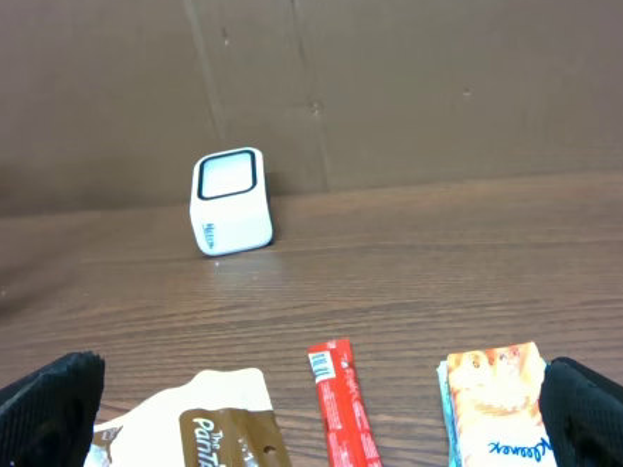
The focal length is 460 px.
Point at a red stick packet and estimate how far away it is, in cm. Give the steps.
Pixel: (347, 429)
Opposite edges: (322, 412), (362, 401)
Apparent span = sqrt((362 - 322)^2 + (412 - 401)^2) = 41 px
Physical span ≈ 2.7 cm
Depth = focal length * physical span / apparent span = 460 * 2.7 / 41 = 30.3 cm
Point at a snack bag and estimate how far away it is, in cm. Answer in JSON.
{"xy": [203, 425], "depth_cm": 28.6}
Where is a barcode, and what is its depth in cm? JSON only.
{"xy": [322, 362], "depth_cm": 33.7}
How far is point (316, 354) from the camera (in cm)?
34.7
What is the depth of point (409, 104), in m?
0.573
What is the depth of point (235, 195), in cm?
52.5
